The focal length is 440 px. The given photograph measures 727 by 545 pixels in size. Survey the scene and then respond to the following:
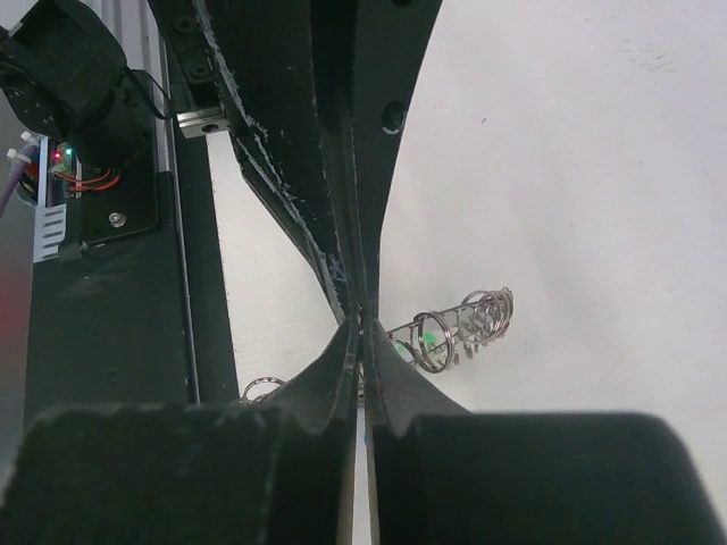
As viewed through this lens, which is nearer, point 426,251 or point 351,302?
point 351,302

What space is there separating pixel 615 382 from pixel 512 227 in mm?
146

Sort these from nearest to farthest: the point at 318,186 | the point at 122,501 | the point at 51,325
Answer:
the point at 122,501, the point at 318,186, the point at 51,325

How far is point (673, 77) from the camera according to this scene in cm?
43.6

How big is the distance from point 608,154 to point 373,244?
35.9 cm

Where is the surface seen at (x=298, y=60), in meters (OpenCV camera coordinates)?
(-0.015, -0.047, 0.096)

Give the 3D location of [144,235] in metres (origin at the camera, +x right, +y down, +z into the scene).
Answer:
(-0.196, -0.038, 0.393)

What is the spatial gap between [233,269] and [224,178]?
96 mm

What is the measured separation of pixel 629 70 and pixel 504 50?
125 millimetres

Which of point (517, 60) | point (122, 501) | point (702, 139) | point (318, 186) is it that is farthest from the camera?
point (517, 60)

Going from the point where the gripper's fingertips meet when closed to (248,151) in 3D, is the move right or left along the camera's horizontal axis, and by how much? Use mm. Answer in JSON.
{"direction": "left", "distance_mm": 39}

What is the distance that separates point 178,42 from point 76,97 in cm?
27.2

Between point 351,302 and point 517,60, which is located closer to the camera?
point 351,302

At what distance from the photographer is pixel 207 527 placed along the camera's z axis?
28 mm

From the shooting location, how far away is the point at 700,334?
0.342m

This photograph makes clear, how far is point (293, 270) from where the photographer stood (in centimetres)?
37.8

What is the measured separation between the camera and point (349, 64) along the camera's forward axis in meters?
0.103

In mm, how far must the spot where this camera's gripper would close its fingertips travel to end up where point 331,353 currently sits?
39

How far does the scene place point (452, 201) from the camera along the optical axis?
1.298ft

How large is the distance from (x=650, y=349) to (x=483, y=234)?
0.156 meters

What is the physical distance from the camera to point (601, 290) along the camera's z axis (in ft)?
1.176

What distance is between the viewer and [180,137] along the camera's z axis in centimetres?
44.5

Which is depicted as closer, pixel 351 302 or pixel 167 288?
pixel 351 302

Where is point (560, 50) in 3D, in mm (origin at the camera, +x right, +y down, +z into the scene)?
(204, -238, 457)

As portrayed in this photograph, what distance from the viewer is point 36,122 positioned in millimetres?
335

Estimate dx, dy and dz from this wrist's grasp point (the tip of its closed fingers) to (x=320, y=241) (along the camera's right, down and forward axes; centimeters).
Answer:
(-1.2, -2.9, -1.5)

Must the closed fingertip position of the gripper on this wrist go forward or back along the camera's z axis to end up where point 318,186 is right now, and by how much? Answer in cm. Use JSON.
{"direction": "back", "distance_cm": 2.7}
